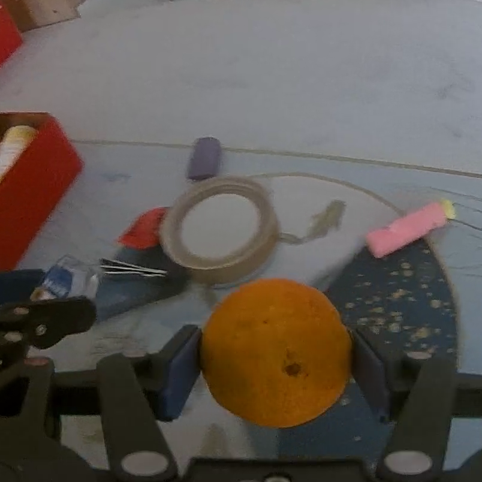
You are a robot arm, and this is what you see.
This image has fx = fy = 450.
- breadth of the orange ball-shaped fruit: 4.4 cm
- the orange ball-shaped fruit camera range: 12.1 cm
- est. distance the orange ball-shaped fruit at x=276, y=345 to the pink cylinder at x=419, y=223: 17.3 cm
